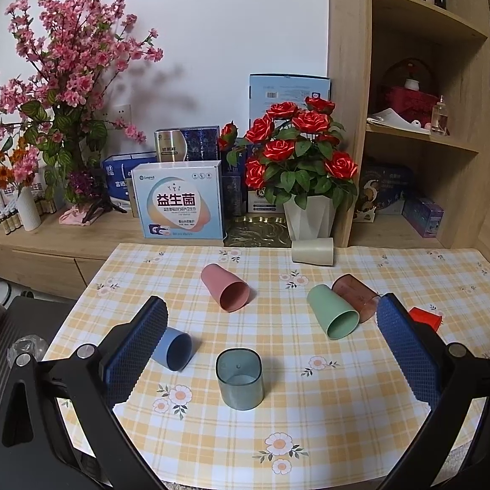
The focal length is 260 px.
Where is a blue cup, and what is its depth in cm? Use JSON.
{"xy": [177, 350], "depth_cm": 38.1}
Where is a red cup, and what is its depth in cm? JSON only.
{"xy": [219, 279], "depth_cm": 49.6}
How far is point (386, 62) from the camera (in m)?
0.736
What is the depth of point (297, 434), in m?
0.277
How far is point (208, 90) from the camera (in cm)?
83.1
